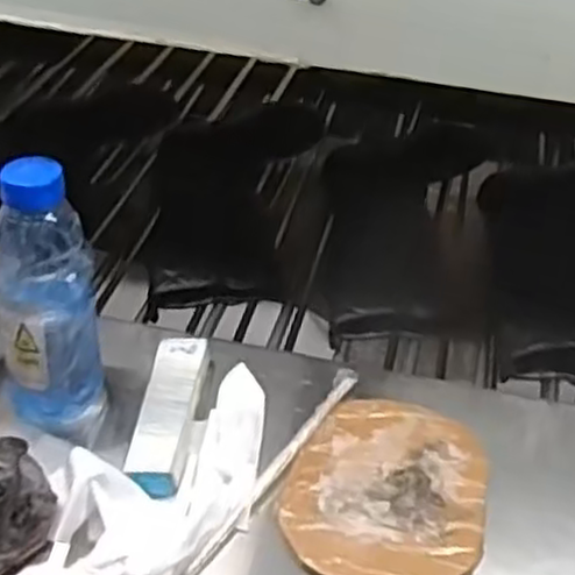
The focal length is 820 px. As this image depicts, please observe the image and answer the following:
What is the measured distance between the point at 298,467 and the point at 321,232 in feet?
1.12

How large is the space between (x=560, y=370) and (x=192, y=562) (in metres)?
0.35

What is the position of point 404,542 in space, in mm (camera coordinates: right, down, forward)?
(81, 169, 577)

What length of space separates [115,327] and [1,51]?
26.2 centimetres

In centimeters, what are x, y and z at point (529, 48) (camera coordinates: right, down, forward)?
(16.1, -16.0, 52.2)

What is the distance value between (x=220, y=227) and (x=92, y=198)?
144 mm

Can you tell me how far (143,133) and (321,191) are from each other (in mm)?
207

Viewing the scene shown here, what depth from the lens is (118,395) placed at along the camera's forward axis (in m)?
0.74

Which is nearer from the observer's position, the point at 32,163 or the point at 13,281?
the point at 32,163

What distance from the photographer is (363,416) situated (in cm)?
66.6

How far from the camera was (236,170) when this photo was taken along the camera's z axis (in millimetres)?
937

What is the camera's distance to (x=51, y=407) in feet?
2.18

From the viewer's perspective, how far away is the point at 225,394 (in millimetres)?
688

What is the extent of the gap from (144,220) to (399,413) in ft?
1.24

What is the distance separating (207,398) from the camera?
699 millimetres

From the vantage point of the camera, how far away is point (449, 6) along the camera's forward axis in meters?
0.51

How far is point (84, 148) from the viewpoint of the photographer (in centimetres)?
84.1

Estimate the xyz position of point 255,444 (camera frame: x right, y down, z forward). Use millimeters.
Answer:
(-22, 115, 647)

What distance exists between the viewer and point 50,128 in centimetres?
80.4
